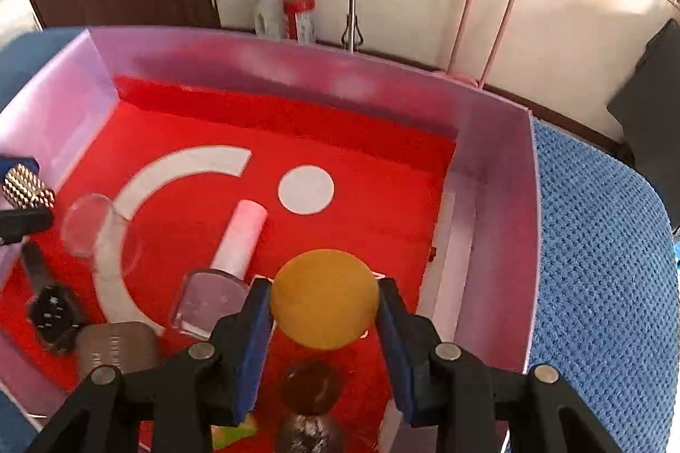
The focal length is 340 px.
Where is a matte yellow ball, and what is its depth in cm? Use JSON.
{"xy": [323, 298], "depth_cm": 11.1}
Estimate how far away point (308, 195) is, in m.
0.20
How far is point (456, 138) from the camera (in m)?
0.18
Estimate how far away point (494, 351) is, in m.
0.11
